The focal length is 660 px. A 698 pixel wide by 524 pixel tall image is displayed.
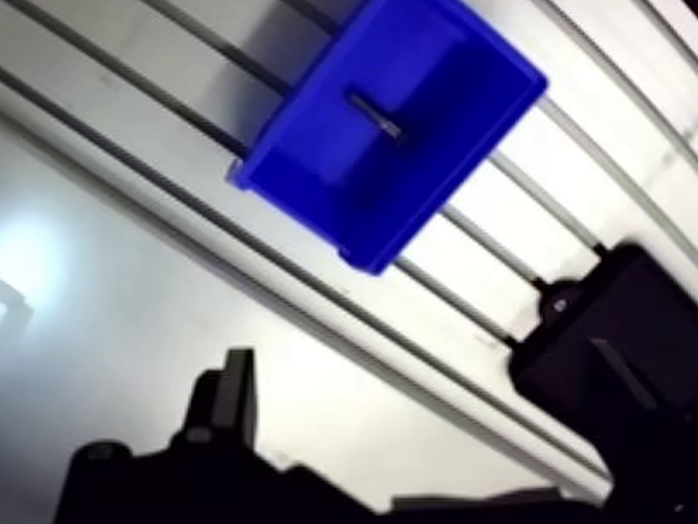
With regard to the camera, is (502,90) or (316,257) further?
(316,257)

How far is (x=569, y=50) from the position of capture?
40.0 centimetres

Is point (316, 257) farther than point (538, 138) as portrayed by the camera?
Yes

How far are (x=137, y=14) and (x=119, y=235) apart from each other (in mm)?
151

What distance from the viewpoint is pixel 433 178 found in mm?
379

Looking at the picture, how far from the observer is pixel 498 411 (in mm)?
533

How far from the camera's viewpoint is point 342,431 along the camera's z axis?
1.710ft

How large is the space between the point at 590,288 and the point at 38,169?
402 mm

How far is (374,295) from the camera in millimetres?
476

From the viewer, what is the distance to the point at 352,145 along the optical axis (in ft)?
1.392

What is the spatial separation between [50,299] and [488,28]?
0.354 meters

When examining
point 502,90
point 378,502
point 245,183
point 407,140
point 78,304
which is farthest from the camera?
point 378,502

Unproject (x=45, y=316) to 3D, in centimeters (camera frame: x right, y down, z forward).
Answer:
(-22.8, 4.0, 46.1)

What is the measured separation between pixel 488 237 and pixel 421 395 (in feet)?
0.455

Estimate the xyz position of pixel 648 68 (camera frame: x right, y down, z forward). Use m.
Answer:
(0.206, -0.133, 0.405)

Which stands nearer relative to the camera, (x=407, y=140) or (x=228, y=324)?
(x=407, y=140)

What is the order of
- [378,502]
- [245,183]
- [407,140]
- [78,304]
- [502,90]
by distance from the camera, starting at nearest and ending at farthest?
[502,90], [245,183], [407,140], [78,304], [378,502]

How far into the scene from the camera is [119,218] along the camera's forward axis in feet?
1.409

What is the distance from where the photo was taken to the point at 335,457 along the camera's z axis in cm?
53.5

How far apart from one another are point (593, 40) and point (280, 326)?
296mm

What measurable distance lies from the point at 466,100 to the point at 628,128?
128 millimetres

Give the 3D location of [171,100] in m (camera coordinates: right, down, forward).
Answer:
(-0.115, -0.106, 0.413)

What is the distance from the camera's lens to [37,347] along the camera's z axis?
0.473 m
